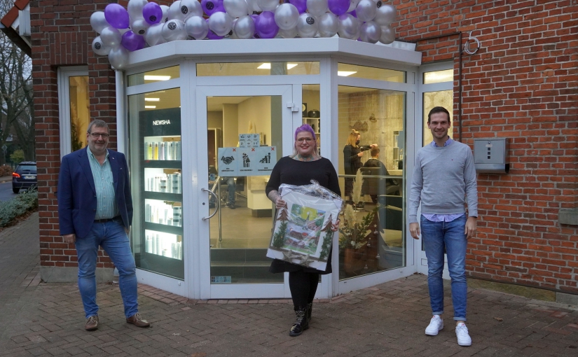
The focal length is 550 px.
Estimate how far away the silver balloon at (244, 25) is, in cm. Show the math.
Opposite edges: (244, 15), (244, 38)
Actual span: about 23.2 cm
Span in pixels = 38 - 15 = 23 px
Depth = focal length * actual span / span in pixels = 550 * 23.2 / 23 = 554.8 cm
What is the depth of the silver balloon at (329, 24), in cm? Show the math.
Opposite edges: (328, 12), (328, 37)
Actual span: about 25.3 cm
Span in pixels = 37 - 12 = 25 px
Depth = focal length * actual span / span in pixels = 550 * 25.3 / 25 = 556.6 cm
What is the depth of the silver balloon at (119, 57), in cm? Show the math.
Opposite edges: (119, 45), (119, 69)
Actual span: about 26.9 cm
Span in pixels = 69 - 45 = 24 px
Depth = focal length * actual span / span in pixels = 550 * 26.9 / 24 = 616.5 cm
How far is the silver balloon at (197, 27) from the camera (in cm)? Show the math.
Opposite edges: (184, 28), (208, 28)
Actual span: about 23.8 cm
Span in pixels = 208 - 184 = 24 px
Depth = focal length * actual span / span in pixels = 550 * 23.8 / 24 = 545.4 cm
